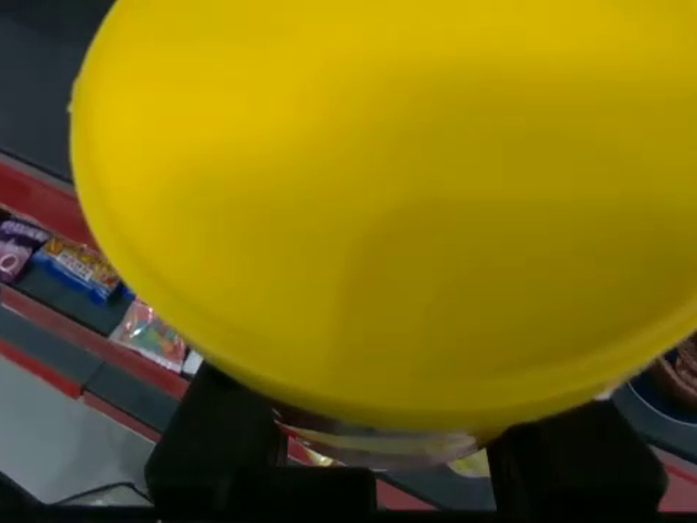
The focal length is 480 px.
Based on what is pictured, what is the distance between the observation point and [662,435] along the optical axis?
0.253 m

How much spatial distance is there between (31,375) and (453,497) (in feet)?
3.410

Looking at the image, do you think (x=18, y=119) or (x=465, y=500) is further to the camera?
(x=465, y=500)

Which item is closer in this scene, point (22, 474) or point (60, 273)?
point (60, 273)

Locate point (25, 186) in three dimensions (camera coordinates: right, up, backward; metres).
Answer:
(-0.245, 0.057, -0.355)

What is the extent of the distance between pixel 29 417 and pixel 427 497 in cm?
96.9

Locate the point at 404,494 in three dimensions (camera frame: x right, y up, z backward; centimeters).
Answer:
(7.1, -29.9, -61.3)

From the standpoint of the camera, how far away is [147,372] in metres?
0.706

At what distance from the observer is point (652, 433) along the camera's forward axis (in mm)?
254

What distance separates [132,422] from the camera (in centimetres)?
104.3

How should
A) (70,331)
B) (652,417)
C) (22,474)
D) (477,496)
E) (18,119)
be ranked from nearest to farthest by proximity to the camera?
(652,417)
(18,119)
(477,496)
(70,331)
(22,474)

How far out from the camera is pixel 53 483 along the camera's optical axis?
1.033 m

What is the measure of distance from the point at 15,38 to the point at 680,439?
24.28 inches

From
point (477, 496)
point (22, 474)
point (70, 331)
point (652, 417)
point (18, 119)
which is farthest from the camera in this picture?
point (22, 474)

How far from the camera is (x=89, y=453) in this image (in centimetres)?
105.5

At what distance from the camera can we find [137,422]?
104.1 centimetres

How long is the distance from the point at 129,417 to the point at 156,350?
17.95 inches

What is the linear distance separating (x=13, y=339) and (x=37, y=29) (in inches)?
36.07

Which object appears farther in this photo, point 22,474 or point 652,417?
point 22,474

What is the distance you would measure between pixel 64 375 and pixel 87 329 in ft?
1.520

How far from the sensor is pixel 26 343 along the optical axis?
1.113 metres

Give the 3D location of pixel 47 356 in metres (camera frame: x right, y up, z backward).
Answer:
(-0.704, -0.222, -1.097)

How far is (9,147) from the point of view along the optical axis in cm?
36.5
